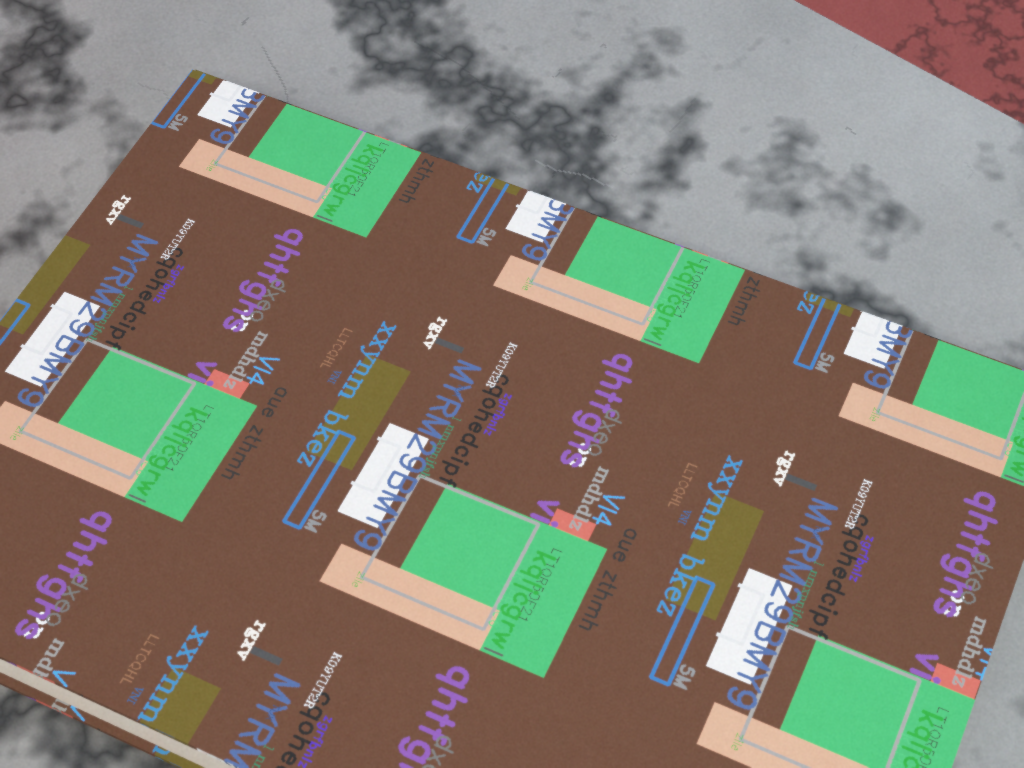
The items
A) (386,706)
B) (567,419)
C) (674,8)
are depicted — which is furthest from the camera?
(674,8)

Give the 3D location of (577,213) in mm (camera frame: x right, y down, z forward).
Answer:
(12, -30, 316)

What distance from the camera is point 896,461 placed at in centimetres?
28.8

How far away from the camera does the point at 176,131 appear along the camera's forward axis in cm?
32.7

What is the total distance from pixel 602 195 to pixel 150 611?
0.392 ft

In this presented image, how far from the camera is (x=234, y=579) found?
276 mm

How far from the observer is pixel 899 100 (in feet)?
1.149

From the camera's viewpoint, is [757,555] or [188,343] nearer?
[757,555]

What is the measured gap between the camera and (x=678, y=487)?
28.5cm

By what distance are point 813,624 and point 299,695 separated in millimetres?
79

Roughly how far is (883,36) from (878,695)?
1.271 metres

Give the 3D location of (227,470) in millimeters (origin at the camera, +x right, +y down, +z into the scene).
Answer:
(-46, 14, 287)

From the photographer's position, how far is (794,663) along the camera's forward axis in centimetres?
26.9

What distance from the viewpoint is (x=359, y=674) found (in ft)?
0.878

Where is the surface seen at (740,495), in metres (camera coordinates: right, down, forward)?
(0.037, 0.018, 0.285)

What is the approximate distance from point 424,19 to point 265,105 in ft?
0.157

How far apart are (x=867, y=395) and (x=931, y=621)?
0.042 metres

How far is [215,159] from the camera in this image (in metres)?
0.323

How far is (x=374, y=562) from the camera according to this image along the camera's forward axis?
278 mm

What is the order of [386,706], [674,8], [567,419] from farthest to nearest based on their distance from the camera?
[674,8] > [567,419] > [386,706]

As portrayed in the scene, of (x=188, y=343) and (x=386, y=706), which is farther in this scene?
(x=188, y=343)
